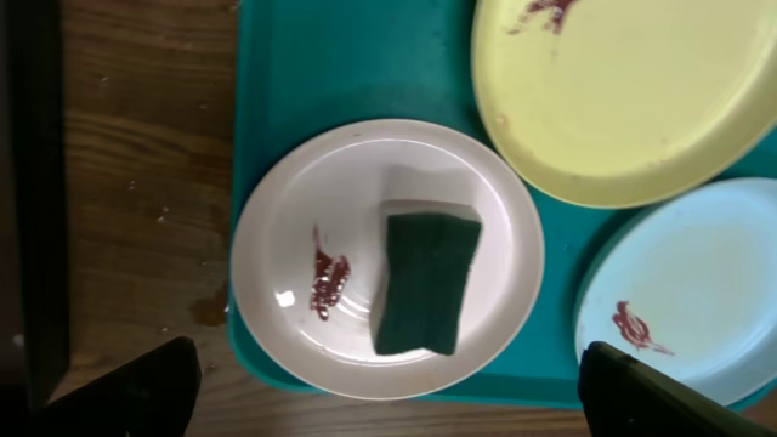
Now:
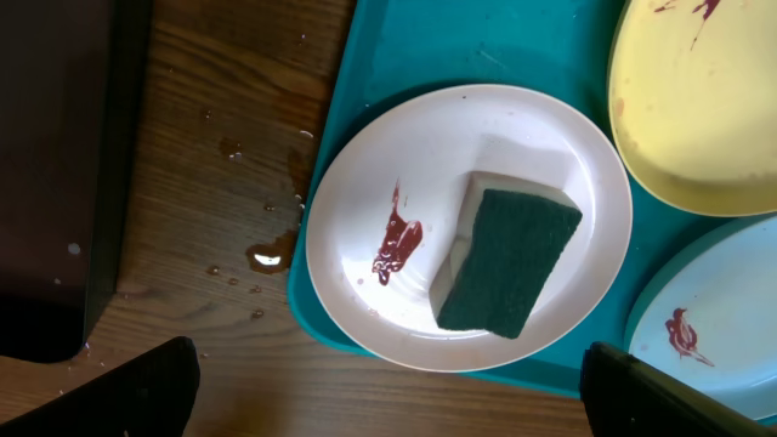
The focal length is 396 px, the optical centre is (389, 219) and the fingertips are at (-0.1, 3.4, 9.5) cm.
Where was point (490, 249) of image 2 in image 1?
[407, 272]
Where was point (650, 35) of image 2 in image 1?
[513, 55]
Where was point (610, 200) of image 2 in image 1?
[516, 208]
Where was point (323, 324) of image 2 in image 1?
[270, 369]
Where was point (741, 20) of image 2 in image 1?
[589, 29]
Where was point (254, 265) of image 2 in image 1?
[199, 319]
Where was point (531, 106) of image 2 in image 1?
[421, 134]
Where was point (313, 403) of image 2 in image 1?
out of view
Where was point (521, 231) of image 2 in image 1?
[430, 250]
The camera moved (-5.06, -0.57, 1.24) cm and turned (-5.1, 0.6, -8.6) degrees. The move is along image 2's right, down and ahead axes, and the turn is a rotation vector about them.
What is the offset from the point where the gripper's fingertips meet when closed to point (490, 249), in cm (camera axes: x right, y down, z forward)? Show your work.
Same point in image 1: (407, 272)
Lens distortion: small
Corrected for the turn = (407, 272) rotated by (5.1, -0.6, 8.6) degrees = (397, 238)
Shift in x = 397 - 490 = -93 px
Pixels from centre = 397 - 389 = 8 px
Depth = (focal length · move right - pixels from centre · move ahead) / shift = (396 · (-5.06) - 8 · 1.24) / (-93) = (-2003.76 - 9.92) / (-93) = -2013.68 / (-93) = 21.7 cm
Right of the camera = (x - centre x) · depth / focal length = (490 - 389) · 21.7 / 396 = 5.5 cm
Down from the camera = (y - centre y) · depth / focal length = (249 - 219) · 21.7 / 396 = 1.6 cm
From the fingertips = (right, down, depth) - fingertips = (5.5, 1.6, 21.7) - (-0.1, 3.4, 9.5) = (5.6, -1.8, 12.2) cm
Between the fingers? no
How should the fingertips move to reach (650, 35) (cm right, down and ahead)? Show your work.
Same point in image 1: (513, 55)
Lens distortion: small
Corrected for the turn = (513, 55) rotated by (5.1, -0.6, 8.6) degrees = (540, 34)
Shift in x = 540 - 650 = -110 px
Pixels from centre = 540 - 389 = 151 px
Depth = (focal length · move right - pixels from centre · move ahead) / shift = (396 · (-5.06) - 151 · 1.24) / (-110) = (-2003.76 - 187.24) / (-110) = -2191 / (-110) = 19.9 cm
Right of the camera ≈ 13.3 cm
Down from the camera ≈ -9.4 cm
From the fingertips = (right, down, depth) - fingertips = (13.3, -9.4, 19.9) - (-0.1, 3.4, 9.5) = (13.4, -12.8, 10.4) cm
Between the fingers? no
